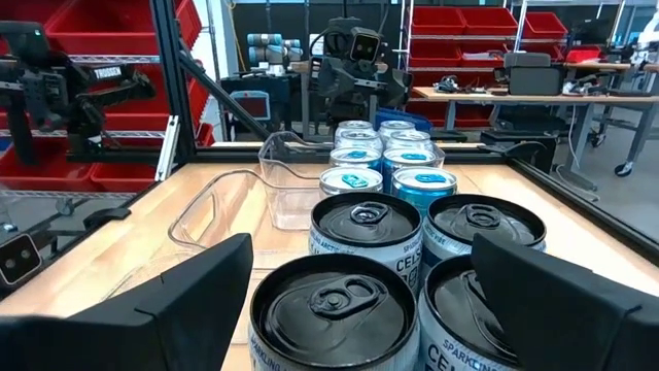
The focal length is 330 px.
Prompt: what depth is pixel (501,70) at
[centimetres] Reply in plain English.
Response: The camera is 332.8 centimetres from pixel (501,70).

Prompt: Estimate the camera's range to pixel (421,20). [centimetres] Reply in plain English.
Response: About 398.3 centimetres from the camera.

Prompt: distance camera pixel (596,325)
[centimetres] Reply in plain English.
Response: Looks like 6.2 centimetres.

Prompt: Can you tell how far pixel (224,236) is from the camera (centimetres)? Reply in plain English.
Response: It's 44.9 centimetres away.

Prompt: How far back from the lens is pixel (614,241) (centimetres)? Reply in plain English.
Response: Approximately 44.2 centimetres.

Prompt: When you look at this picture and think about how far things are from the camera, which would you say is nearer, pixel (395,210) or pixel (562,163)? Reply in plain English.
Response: Pixel (395,210) is closer to the camera.

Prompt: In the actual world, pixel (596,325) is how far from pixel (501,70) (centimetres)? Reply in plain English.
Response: Around 385.1 centimetres.

